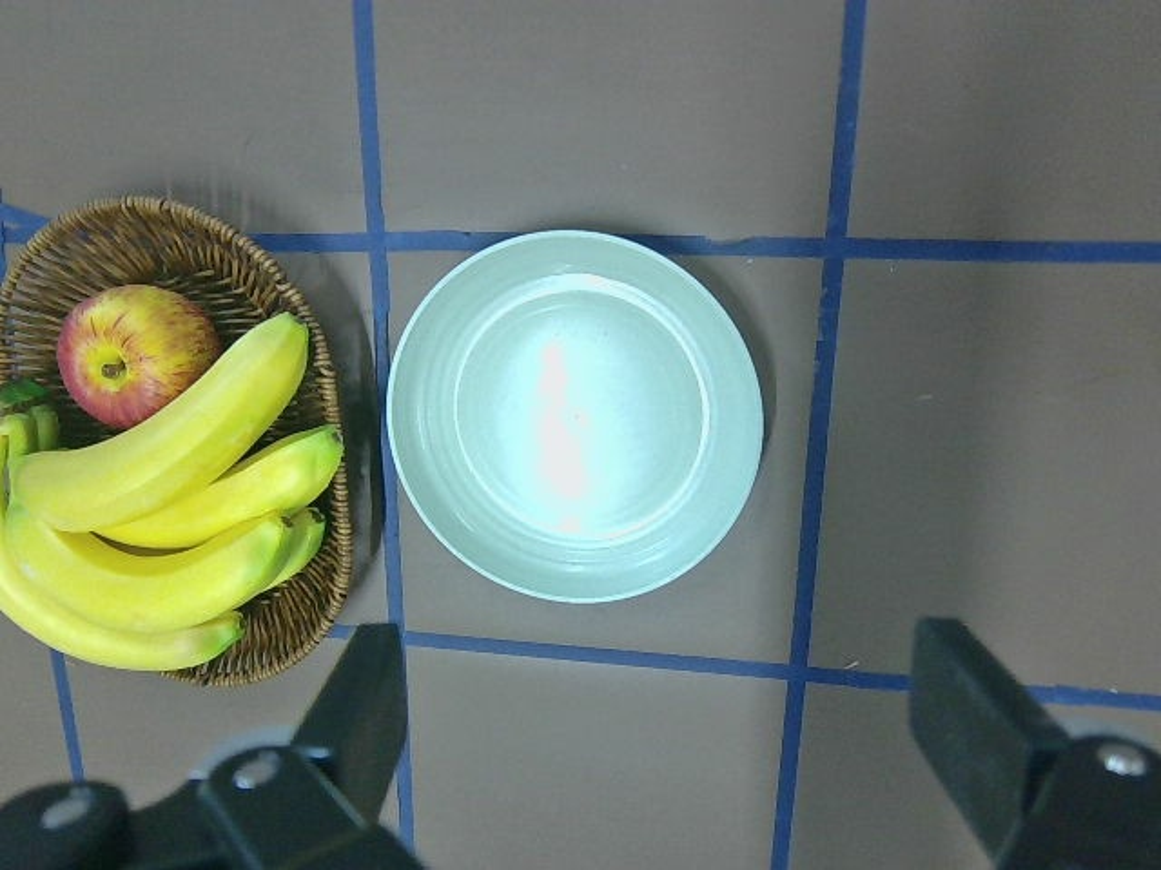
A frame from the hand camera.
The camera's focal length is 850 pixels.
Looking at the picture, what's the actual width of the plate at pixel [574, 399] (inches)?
7.7 inches
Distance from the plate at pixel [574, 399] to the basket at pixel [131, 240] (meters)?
0.251 meters
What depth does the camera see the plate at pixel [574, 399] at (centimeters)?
45.4 centimeters
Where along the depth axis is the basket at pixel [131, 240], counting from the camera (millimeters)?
452 millimeters
